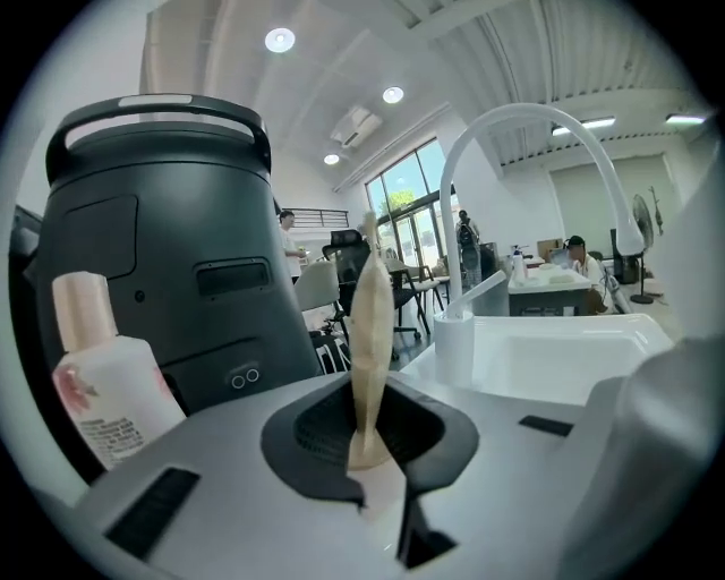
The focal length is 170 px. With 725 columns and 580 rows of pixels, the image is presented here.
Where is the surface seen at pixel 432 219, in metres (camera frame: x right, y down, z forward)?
(2.028, -2.094, 4.618)

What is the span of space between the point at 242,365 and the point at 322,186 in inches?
263.34

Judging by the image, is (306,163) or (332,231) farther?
(306,163)

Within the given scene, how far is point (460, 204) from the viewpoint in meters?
3.755

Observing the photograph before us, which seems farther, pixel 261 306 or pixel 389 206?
pixel 389 206

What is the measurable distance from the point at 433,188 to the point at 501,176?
184.9 centimetres

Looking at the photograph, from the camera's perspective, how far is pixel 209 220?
7.97 inches

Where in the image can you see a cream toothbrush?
(369, 340)

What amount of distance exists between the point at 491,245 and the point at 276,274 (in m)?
3.929

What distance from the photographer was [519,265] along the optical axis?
2.385ft

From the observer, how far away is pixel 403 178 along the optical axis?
4.786 meters

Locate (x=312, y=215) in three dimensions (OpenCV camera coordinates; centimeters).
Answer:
(-169.5, -248.3, 530.3)

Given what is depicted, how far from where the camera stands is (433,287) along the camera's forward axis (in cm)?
167.7

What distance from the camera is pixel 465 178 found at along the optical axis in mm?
3467

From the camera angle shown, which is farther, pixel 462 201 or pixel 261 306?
pixel 462 201

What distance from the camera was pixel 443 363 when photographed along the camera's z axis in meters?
0.209

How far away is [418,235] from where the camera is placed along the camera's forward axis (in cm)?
507.2

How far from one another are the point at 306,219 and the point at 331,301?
16.377ft
